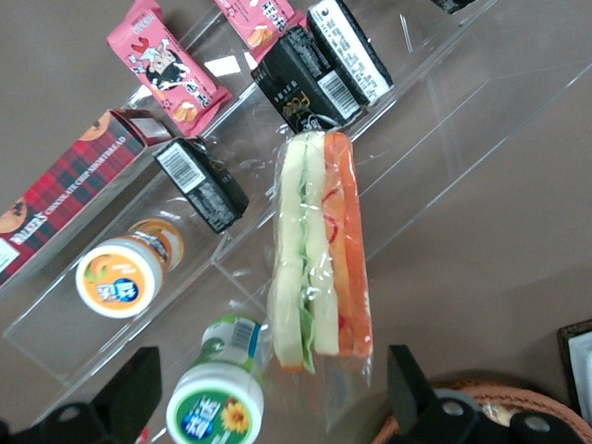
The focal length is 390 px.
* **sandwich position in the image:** (318, 250)
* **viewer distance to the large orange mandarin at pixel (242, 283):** Not visible
